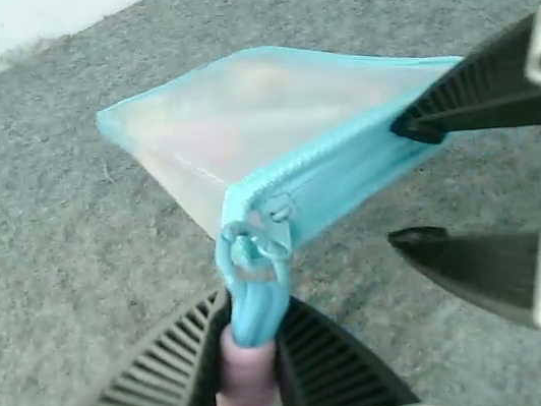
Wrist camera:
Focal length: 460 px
Give me the range from the camera to the spot at pixel (528, 138). In cm, please. -> approximately 20.7 cm
Relative to the camera, is the spot at pixel (262, 392) farther off than the spot at pixel (485, 140)? -> no
In this image, is the spot at pixel (518, 301) over 5 cm away from the camera? -> yes
